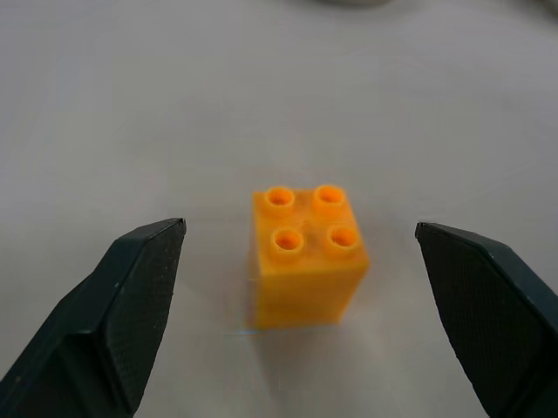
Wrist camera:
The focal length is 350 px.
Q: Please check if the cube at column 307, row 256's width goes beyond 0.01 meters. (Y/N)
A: Y.
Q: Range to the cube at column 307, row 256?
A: ~10.7 centimeters.
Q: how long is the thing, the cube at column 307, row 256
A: ~5.1 centimeters.
